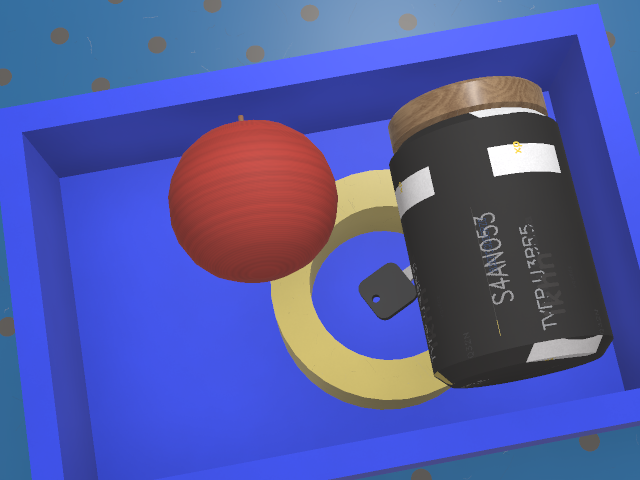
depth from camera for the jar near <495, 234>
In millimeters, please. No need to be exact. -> 438 mm
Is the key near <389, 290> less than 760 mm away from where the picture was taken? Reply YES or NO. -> YES
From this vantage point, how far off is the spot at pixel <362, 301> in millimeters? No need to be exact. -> 562 mm
